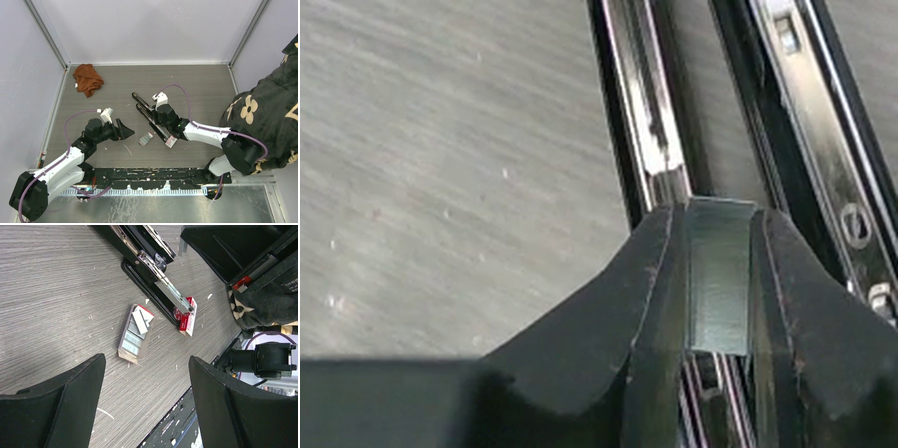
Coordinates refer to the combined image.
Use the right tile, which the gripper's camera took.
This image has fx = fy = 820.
> For the staple strip at (723, 298) and the spot at pixel (831, 248), whose distance to the camera is larger?
The spot at pixel (831, 248), by depth.
> depth of the spot at pixel (843, 369)
I need it in centimetres.
I'd say 7.7cm.
> Compute the depth of the spot at pixel (663, 270) in camera coordinates. I need it in centimetres.
Looks like 11.3cm.
> What distance is there between the spot at pixel (663, 270) and the staple strip at (723, 298) in centimetres?
Roughly 4.0cm in a straight line.
> Judge whether the spot at pixel (443, 272) lies more than 14cm away from the camera. True or false?
True
> From where this photo was taken, how far away is the spot at pixel (619, 415) in centimetres?
It's roughly 7.0cm from the lens.
